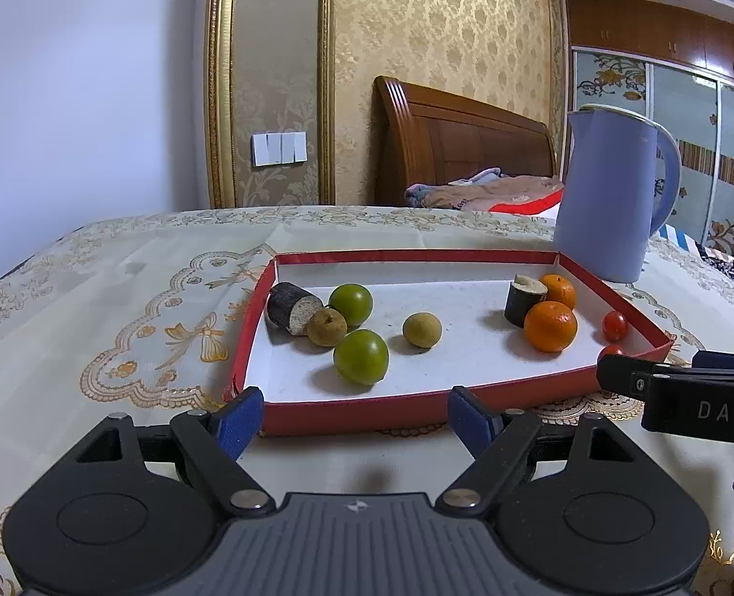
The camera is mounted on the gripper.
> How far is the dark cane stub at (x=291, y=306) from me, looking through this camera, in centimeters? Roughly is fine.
25
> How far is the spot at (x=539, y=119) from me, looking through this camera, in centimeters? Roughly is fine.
223
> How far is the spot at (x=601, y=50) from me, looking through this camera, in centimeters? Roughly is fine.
233
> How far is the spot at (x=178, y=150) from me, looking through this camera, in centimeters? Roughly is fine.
82
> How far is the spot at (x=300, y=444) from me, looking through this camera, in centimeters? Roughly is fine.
18
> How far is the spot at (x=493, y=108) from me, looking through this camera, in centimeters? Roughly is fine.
163
